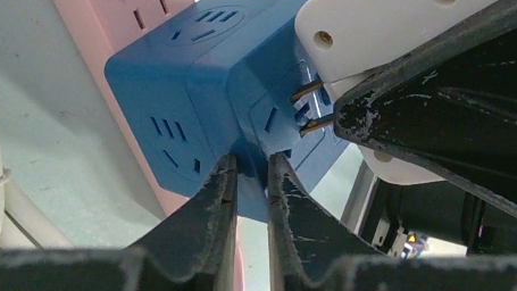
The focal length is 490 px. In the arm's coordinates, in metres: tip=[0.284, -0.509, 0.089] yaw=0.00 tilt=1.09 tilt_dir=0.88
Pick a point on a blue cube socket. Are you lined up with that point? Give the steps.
Blue cube socket: at (206, 77)
Spot straight below the gripper: (175, 147)
Offset right in the image ≈ -0.015 m, ignoring height (the point only appears right of the landing spot because of the viewpoint)
Offset up in the image ≈ 0.026 m
Image right, in the arm's axes = (cos(yaw), sin(yaw)) = (cos(0.00), sin(0.00)) = (1.000, 0.000)
Image up, in the arm's axes = (-sin(yaw), cos(yaw)) = (0.000, 1.000)
Move = offset right × image right + offset up × image up = -0.015 × (1.000, 0.000) + 0.026 × (0.000, 1.000) = (-0.015, 0.026) m
Goal = tip + move = (0.284, -0.509) + (-0.015, 0.026) = (0.269, -0.483) m
Length of the move = √((-0.015)² + 0.026²) = 0.030 m
Lined up (within 0.02 m)? 0.030 ≥ 0.02, so no
